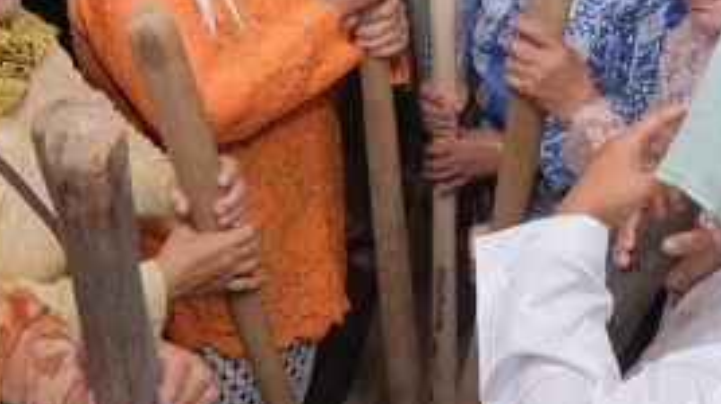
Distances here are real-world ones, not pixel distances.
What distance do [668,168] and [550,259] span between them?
240 mm

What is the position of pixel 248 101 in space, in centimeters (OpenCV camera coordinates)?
(-21, -20, 234)

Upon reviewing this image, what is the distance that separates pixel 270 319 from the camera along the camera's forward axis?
2722mm

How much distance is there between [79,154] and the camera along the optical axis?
124 cm

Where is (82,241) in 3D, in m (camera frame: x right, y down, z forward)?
(-0.30, 0.04, 1.31)

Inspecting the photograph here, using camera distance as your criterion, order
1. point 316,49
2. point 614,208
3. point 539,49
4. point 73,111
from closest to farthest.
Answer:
1. point 73,111
2. point 614,208
3. point 539,49
4. point 316,49

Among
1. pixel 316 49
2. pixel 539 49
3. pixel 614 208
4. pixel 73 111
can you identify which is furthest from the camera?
pixel 316 49

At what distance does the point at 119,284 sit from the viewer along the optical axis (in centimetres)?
137

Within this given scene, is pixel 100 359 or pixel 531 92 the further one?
pixel 531 92

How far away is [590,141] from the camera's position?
230 centimetres

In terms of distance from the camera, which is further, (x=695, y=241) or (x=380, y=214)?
(x=380, y=214)

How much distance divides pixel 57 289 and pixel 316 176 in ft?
2.85

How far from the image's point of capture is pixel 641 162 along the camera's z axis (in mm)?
1684

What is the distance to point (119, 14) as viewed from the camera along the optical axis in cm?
234

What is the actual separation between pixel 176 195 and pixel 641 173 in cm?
87

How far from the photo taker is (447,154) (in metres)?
2.80

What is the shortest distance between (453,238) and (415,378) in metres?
0.43

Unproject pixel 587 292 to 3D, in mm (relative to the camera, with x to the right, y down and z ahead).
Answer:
(296, 117, 1578)

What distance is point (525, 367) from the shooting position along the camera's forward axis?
153 centimetres

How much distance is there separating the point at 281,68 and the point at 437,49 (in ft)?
1.34

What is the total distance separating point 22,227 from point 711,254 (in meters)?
1.12

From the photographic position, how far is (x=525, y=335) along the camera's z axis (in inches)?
60.3

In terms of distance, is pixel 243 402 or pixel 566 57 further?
pixel 243 402
